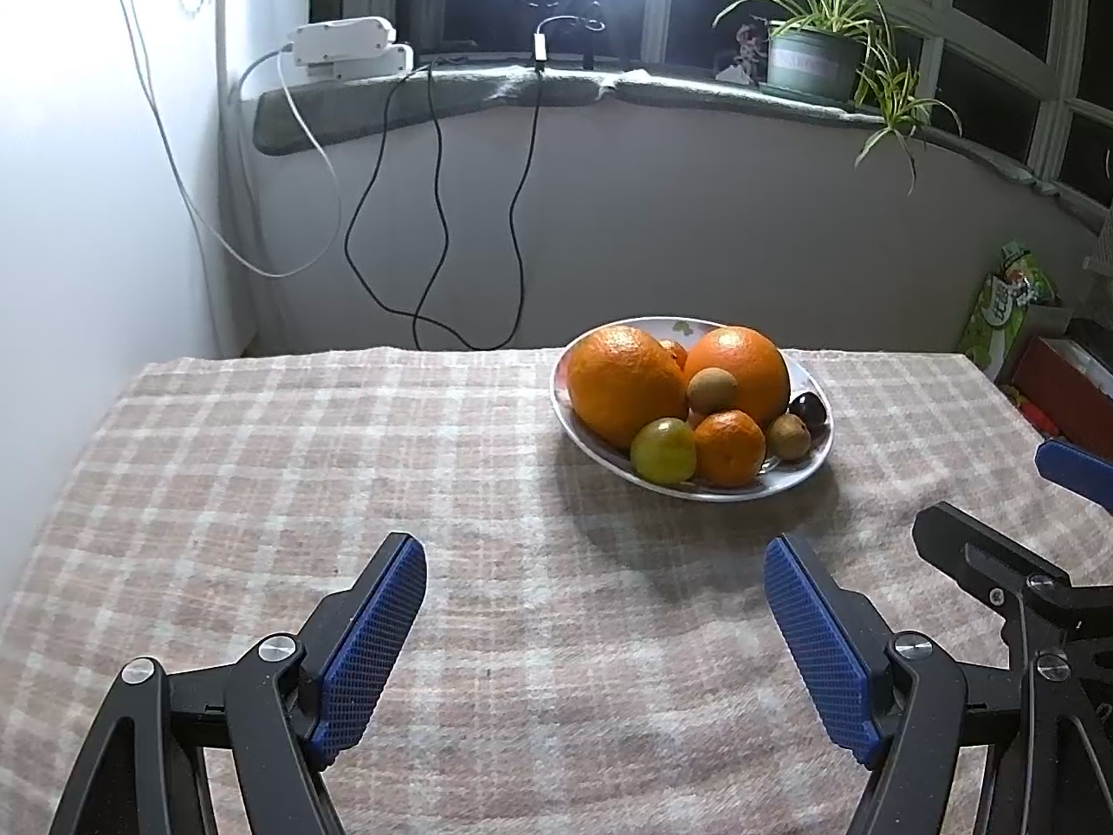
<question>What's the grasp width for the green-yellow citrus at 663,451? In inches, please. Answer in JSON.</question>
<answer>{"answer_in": 1.3}</answer>
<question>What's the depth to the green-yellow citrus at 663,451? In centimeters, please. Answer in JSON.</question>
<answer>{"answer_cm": 25.4}</answer>
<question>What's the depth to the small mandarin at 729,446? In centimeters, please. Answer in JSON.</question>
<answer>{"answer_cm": 26.1}</answer>
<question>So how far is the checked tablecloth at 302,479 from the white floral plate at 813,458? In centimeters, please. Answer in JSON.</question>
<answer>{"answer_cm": 30.0}</answer>
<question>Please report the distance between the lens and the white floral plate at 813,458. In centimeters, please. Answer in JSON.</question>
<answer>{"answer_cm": 28.5}</answer>
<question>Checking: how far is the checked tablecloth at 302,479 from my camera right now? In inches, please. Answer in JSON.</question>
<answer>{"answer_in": 11.1}</answer>
